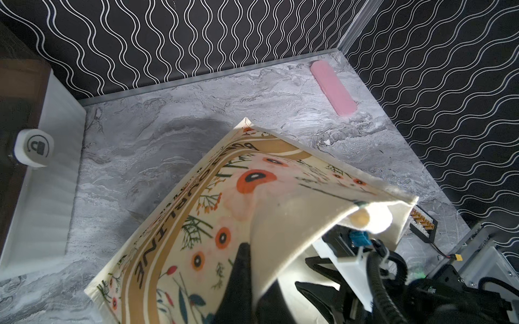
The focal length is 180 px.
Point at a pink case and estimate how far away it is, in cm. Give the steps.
Pixel: (336, 92)
Edges: (314, 61), (350, 114)
Apparent size = sqrt((350 - 314)^2 + (114 - 61)^2) = 64 px
True size ≈ 21.8 cm
Distance from the camera = focal length * true size / apparent size = 180 * 21.8 / 64 = 61.3 cm
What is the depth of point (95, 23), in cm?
35.7
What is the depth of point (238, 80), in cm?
57.1
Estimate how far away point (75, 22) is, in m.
0.34
